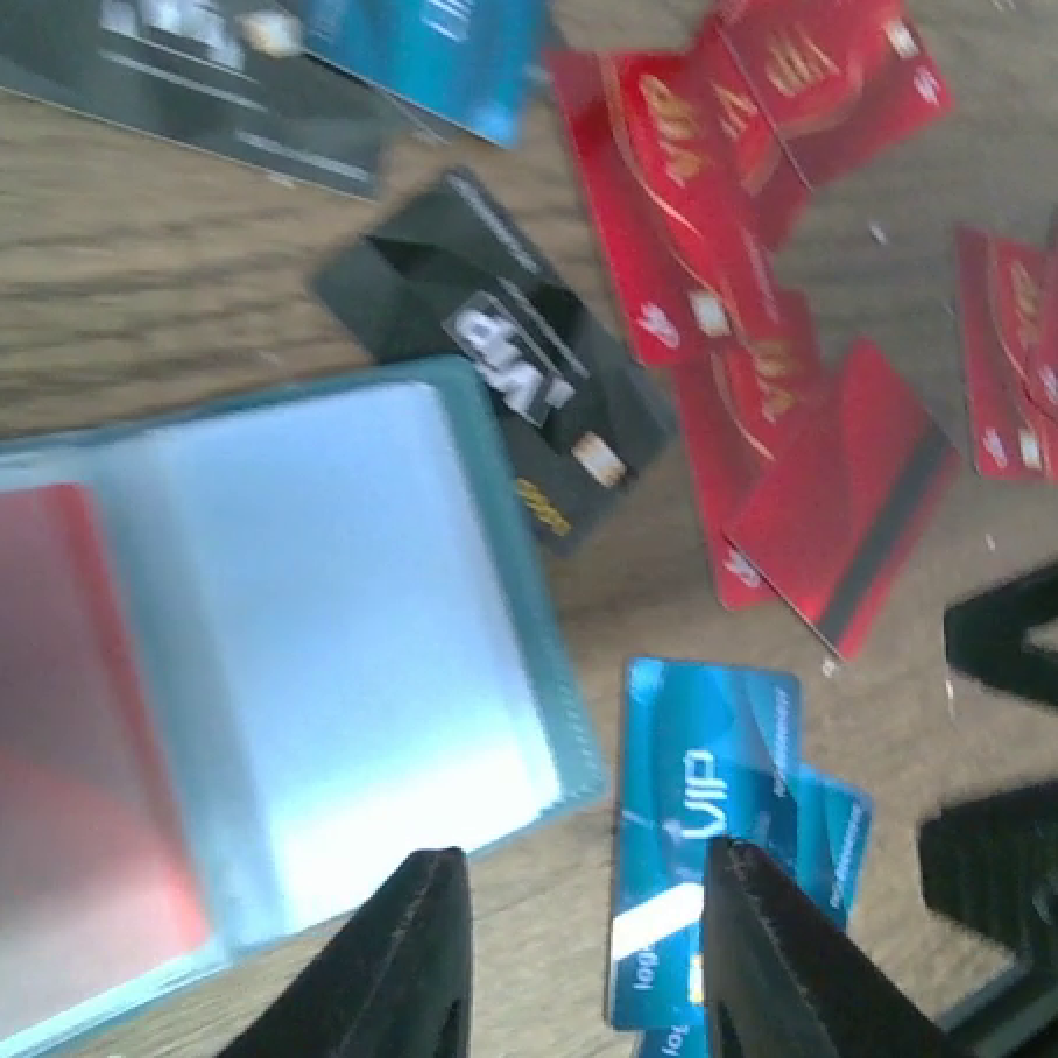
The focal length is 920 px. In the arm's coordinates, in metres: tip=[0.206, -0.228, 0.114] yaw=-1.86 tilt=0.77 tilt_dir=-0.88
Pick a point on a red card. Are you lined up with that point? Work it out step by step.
Red card: at (1017, 441)
Going straight down, the gripper lands at: (360, 824)
Gap right in the image ≈ 0.218 m
Gap up in the image ≈ 0.111 m
Image right, in the arm's axes = (cos(yaw), sin(yaw)) = (cos(-1.86), sin(-1.86)) = (-0.285, -0.958)
Image up, in the arm's axes = (-sin(yaw), cos(yaw)) = (0.958, -0.285)
Move = gap right × image right + gap up × image up = 0.218 × (-0.285, -0.958) + 0.111 × (0.958, -0.285) = (0.044, -0.240) m
Target = tip + move = (0.206, -0.228) + (0.044, -0.240) = (0.250, -0.468) m
Length of the move = √(0.044² + (-0.240)²) = 0.244 m
Lined up (within 0.02 m)? 0.244 ≥ 0.02, so no
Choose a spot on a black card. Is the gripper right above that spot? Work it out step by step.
Black card: at (446, 278)
Going straight down, the gripper lands at: (360, 824)
Gap right in the image ≈ 0.018 m
Gap up in the image ≈ 0.122 m
Image right, in the arm's axes = (cos(yaw), sin(yaw)) = (cos(-1.86), sin(-1.86)) = (-0.285, -0.958)
Image up, in the arm's axes = (-sin(yaw), cos(yaw)) = (0.958, -0.285)
Move = gap right × image right + gap up × image up = 0.018 × (-0.285, -0.958) + 0.122 × (0.958, -0.285) = (0.112, -0.052) m
Target = tip + move = (0.206, -0.228) + (0.112, -0.052) = (0.318, -0.280) m
Length of the move = √(0.112² + (-0.052)²) = 0.123 m
Lined up (within 0.02 m)? 0.123 ≥ 0.02, so no
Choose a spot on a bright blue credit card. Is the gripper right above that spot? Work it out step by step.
Bright blue credit card: at (457, 59)
Going straight down, the gripper lands at: (360, 824)
Gap right in the image ≈ 0.018 m
Gap up in the image ≈ 0.178 m
Image right, in the arm's axes = (cos(yaw), sin(yaw)) = (cos(-1.86), sin(-1.86)) = (-0.285, -0.958)
Image up, in the arm's axes = (-sin(yaw), cos(yaw)) = (0.958, -0.285)
Move = gap right × image right + gap up × image up = 0.018 × (-0.285, -0.958) + 0.178 × (0.958, -0.285) = (0.165, -0.068) m
Target = tip + move = (0.206, -0.228) + (0.165, -0.068) = (0.371, -0.296) m
Length of the move = √(0.165² + (-0.068)²) = 0.178 m
Lined up (within 0.02 m)? 0.178 ≥ 0.02, so no
